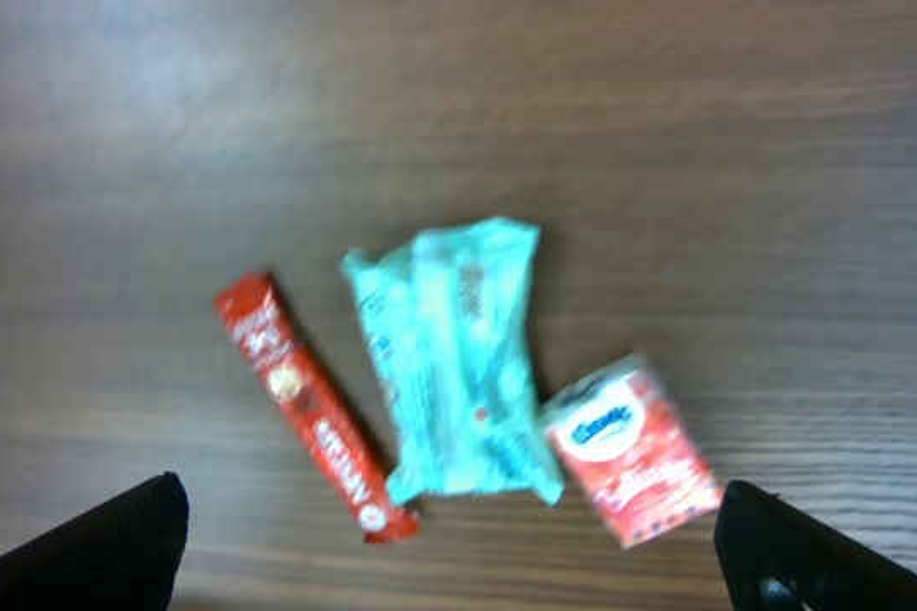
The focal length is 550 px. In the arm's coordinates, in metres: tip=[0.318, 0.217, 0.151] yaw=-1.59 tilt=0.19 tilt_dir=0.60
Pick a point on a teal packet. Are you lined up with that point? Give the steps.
Teal packet: pixel (444, 291)
Going straight down, the gripper lands at: (490, 302)
Error right in the image ≈ -0.018 m
Error up in the image ≈ 0.005 m
Image right, in the arm's axes = (cos(yaw), sin(yaw)) = (cos(-1.59), sin(-1.59)) = (-0.019, -1.000)
Image up, in the arm's axes = (-sin(yaw), cos(yaw)) = (1.000, -0.019)
Move = error right × image right + error up × image up = -0.018 × (-0.019, -1.000) + 0.005 × (1.000, -0.019) = (0.005, 0.018) m
Goal = tip + move = (0.318, 0.217) + (0.005, 0.018) = (0.323, 0.235) m
Length of the move = √(0.005² + 0.018²) = 0.019 m
Lined up (within 0.02 m)? 0.019 < 0.02, so yes
